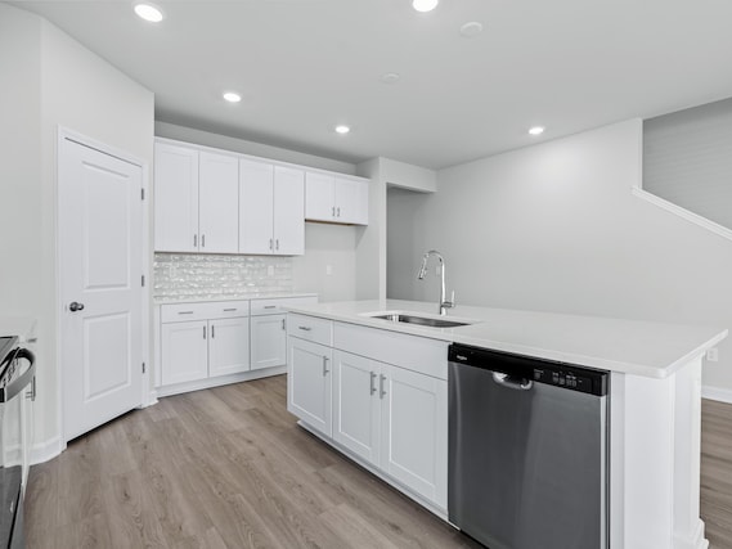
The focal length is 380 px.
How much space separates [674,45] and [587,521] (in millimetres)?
2975

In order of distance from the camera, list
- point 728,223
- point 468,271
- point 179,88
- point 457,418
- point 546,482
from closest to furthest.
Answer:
1. point 546,482
2. point 457,418
3. point 179,88
4. point 728,223
5. point 468,271

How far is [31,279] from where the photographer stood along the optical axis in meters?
2.27

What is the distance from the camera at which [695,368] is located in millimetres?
1499

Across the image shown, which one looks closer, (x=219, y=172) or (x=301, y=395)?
(x=301, y=395)

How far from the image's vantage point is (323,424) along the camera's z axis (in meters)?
2.46

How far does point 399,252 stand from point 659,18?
14.4ft

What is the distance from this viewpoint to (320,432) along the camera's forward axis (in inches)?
99.9

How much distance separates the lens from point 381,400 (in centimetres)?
202

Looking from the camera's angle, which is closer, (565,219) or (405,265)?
(565,219)

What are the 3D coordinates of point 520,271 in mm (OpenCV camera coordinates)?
(1922, -31, 4693)

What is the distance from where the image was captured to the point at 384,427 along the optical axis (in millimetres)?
2007

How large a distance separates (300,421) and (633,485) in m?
2.19

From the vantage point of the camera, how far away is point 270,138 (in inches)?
171

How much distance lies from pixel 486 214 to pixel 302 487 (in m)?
4.08

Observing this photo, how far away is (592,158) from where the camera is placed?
13.1 feet

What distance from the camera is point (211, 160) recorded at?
3762 mm

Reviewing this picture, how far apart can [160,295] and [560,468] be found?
3.65 meters

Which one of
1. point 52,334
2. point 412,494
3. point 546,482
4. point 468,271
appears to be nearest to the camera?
point 546,482

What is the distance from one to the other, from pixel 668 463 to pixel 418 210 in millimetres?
5069

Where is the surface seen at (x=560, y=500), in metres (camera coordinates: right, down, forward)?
(0.65, 0.76, 1.26)

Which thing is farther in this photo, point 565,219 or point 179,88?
point 565,219

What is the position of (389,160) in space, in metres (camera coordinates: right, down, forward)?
(0.32, -1.56, 5.16)
